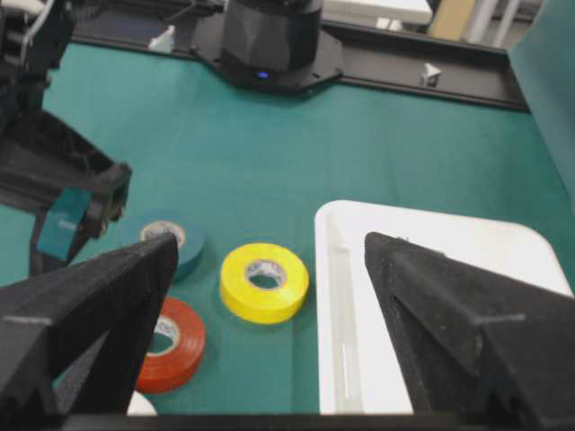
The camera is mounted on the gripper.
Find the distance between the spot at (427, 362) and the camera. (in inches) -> 4.8 in, roughly.
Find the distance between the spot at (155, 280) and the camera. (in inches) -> 5.4 in, roughly.
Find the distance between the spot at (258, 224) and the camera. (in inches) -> 21.5 in, roughly.
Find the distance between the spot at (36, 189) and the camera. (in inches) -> 13.4 in, roughly.
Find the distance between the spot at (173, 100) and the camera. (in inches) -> 26.4 in, roughly.
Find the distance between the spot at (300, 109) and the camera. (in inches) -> 27.7 in, roughly.
